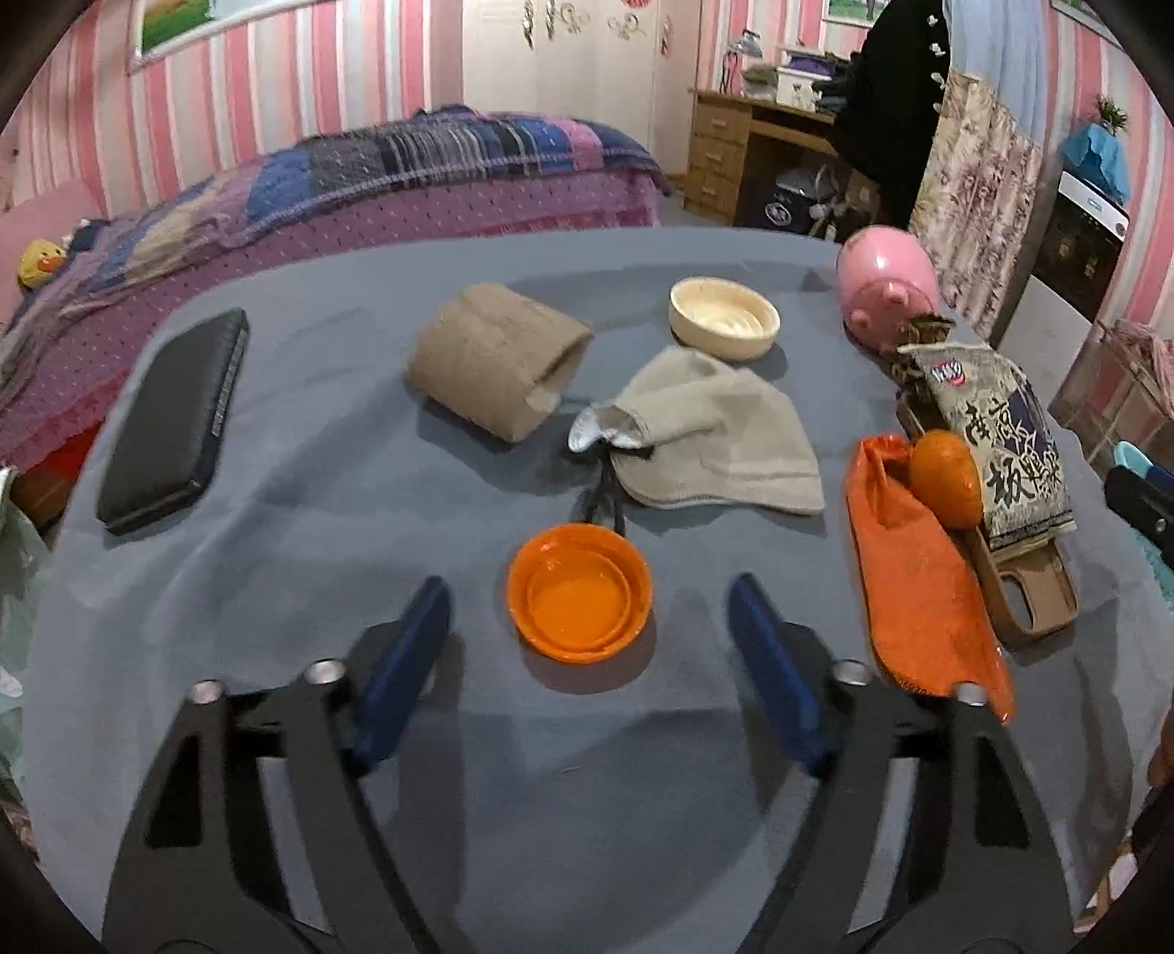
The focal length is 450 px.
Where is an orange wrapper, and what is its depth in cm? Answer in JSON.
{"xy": [918, 588], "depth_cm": 12.7}
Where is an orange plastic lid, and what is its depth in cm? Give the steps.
Pixel: (580, 595)
Endpoints: (511, 617), (648, 569)
Span in pixels = √((648 − 511)² + (617 − 569)²) = 145 px
Real span ≈ 4.1 cm
Depth = focal length × real span ÷ span in pixels = 450 × 4.1 ÷ 145 = 12.7 cm
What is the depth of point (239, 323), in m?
0.20
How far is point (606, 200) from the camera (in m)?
1.02
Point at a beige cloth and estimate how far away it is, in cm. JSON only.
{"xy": [720, 441], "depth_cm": 16.1}
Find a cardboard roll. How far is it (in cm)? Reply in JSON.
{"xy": [500, 360], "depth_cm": 15.5}
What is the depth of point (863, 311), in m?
0.23
